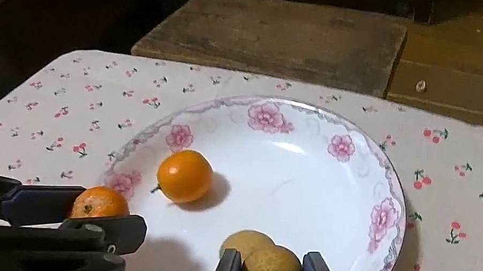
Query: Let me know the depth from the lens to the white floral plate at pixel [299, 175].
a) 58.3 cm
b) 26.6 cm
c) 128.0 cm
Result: b
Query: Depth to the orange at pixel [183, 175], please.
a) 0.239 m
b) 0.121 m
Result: a
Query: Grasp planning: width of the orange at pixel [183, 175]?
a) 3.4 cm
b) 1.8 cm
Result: a
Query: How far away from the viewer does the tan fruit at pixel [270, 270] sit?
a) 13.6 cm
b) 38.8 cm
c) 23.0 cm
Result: a
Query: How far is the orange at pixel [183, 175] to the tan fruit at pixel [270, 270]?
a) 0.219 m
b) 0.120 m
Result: b
